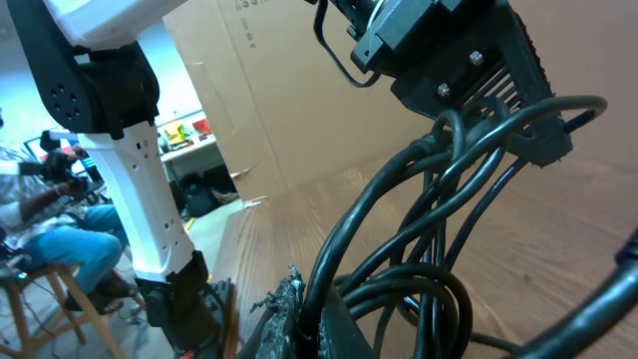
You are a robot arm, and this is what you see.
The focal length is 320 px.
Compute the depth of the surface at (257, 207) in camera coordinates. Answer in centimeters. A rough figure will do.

Its depth is about 100cm.

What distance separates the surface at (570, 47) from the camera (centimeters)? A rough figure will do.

Its depth is about 61cm.

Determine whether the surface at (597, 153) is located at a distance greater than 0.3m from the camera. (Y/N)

Y

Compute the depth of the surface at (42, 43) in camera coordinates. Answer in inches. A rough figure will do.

Its depth is about 11in.

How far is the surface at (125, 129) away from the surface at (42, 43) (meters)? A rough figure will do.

It comes to 0.10m.

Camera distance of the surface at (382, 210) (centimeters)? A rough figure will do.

The camera is 73cm from the surface at (382, 210).

